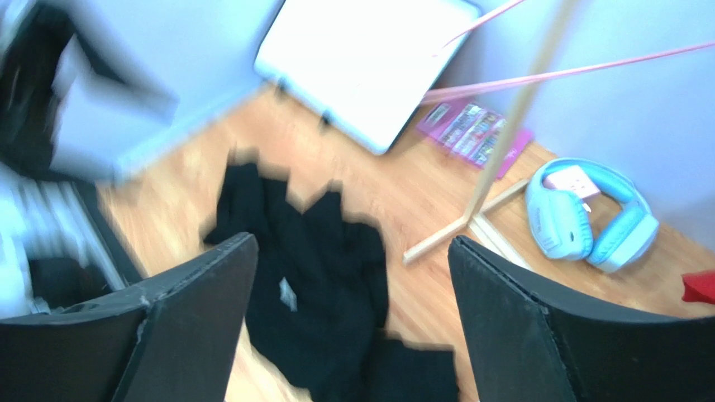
Q: Do you think the surface at (232, 173) or the surface at (464, 286) is closer to the camera?
A: The surface at (464, 286).
Q: Is the surface at (358, 262) less than 1 metre out from the lens? (Y/N)
A: Y.
Q: How far is the surface at (358, 262) located from the surface at (544, 342)? Give it in m.
A: 0.505 metres.
Q: Is the surface at (544, 342) less than 0.1 metres out from the lens? (Y/N)
A: Y.
Q: Which is closer to the camera if you compare the surface at (219, 85) and the surface at (41, 297)?
A: The surface at (41, 297).
Q: What's the camera's distance to the surface at (225, 383)? Give it in m.
A: 0.114 metres.
Q: Give me the direct distance from the surface at (232, 173) to the surface at (219, 85). Give it in m.
A: 0.285 metres.
